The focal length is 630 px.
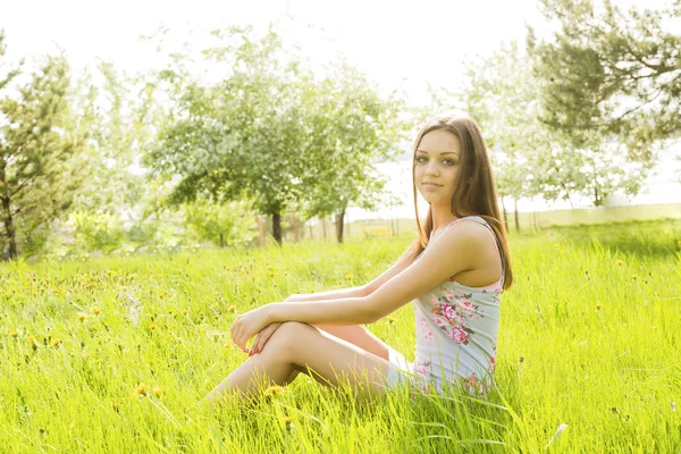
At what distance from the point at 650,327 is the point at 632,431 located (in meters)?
1.64

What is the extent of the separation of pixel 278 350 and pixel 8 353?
83.6 inches

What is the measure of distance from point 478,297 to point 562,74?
8.92 metres

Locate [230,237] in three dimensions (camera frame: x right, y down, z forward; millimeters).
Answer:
(-3921, 386, 22656)

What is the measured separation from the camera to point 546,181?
22047mm

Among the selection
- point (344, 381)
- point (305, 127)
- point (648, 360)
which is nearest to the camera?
point (344, 381)

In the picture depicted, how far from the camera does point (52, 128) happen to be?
570 inches

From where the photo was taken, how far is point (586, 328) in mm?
3830

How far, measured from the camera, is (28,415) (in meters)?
2.92

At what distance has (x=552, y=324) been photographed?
13.0 feet

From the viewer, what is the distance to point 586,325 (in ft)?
13.1

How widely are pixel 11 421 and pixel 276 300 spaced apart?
103 inches

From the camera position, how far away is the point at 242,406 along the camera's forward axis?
2576 millimetres

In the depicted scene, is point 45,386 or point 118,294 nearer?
point 45,386

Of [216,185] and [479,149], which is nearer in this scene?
[479,149]

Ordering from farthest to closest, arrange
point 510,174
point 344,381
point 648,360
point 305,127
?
point 510,174
point 305,127
point 648,360
point 344,381

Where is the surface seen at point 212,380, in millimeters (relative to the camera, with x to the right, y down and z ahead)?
(-637, 768, 3158)

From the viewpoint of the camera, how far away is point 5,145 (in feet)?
45.8

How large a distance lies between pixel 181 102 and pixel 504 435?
13.1 m

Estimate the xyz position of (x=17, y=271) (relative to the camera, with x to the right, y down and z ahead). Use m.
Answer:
(-3.85, 0.53, 7.54)

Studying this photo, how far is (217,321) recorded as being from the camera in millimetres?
4414

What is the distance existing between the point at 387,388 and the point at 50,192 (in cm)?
1387

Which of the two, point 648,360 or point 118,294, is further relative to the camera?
point 118,294
